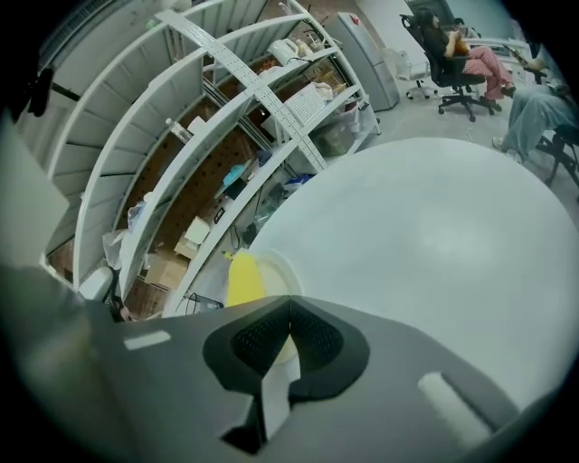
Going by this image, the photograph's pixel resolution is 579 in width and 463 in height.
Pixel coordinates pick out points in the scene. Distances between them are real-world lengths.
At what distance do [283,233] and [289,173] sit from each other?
134.9 centimetres

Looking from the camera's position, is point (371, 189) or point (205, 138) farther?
point (205, 138)

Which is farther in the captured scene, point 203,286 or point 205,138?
point 203,286

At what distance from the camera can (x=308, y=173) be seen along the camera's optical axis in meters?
1.278

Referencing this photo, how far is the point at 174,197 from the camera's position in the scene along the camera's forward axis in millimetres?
975

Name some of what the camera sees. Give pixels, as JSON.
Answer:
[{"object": "corn", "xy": [242, 278]}]

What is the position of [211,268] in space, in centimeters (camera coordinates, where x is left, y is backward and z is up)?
(91.8, -141.1, -44.7)

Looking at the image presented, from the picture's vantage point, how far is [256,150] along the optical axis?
1.257 meters

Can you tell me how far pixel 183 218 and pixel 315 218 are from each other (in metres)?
1.448

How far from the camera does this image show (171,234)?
111.8 cm

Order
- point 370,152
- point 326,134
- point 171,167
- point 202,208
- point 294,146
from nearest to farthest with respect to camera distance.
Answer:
point 370,152 → point 171,167 → point 294,146 → point 326,134 → point 202,208

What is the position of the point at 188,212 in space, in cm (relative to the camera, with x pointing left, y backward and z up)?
(100.3, -115.1, 16.1)

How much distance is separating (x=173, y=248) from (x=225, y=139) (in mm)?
1043

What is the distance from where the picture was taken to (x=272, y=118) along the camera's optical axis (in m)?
0.917

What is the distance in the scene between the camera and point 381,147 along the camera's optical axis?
0.589ft

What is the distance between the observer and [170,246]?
79.1 centimetres

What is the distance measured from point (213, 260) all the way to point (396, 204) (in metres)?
1.689

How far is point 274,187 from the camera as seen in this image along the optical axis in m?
1.304
